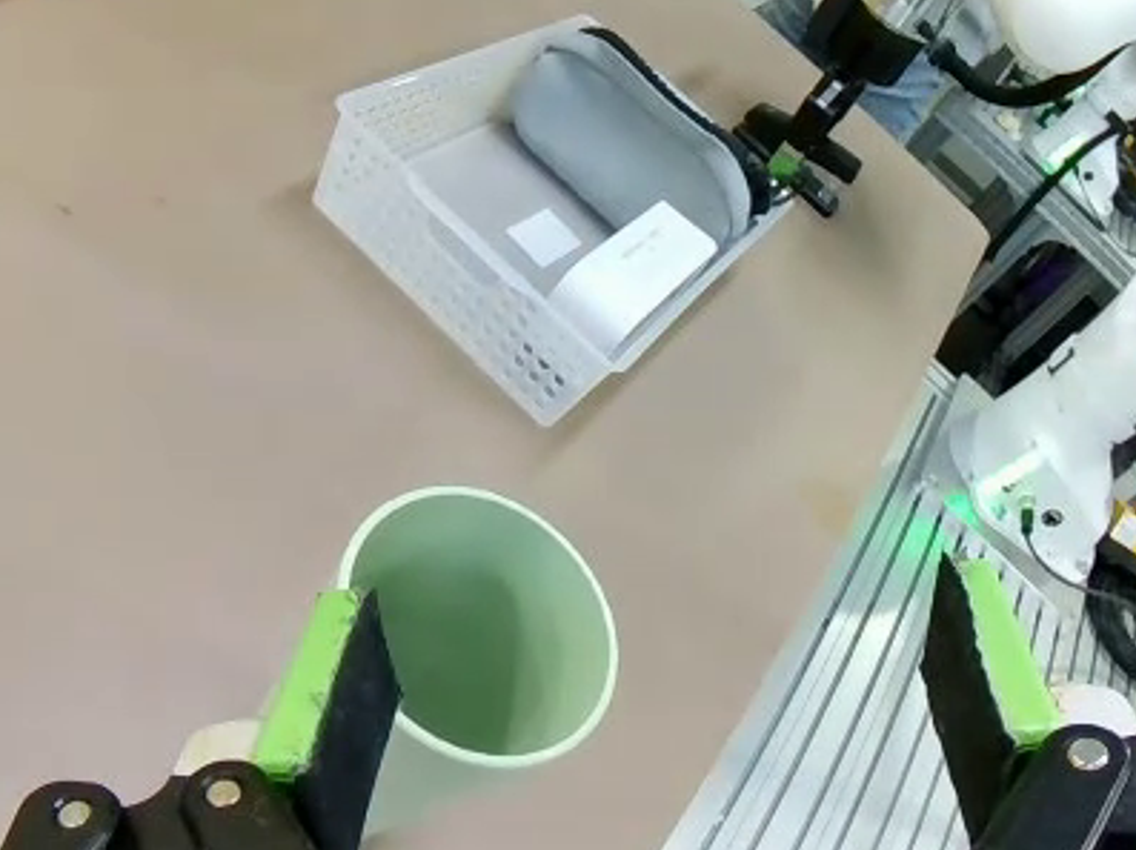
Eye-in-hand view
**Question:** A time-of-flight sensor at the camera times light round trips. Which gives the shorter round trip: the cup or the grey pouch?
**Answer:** The cup

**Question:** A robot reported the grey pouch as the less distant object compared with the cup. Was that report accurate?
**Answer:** No

